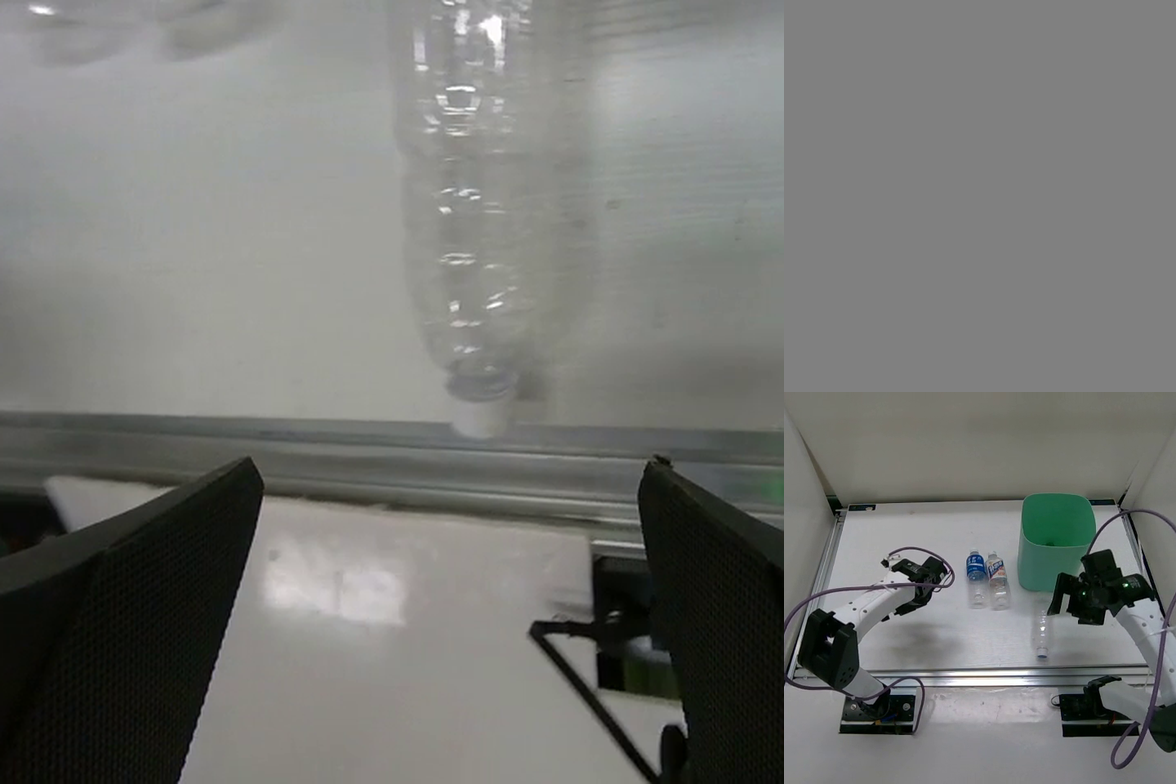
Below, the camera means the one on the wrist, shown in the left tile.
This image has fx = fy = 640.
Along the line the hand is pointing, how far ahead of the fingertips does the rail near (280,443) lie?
14.4 centimetres
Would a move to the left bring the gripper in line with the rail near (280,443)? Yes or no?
yes
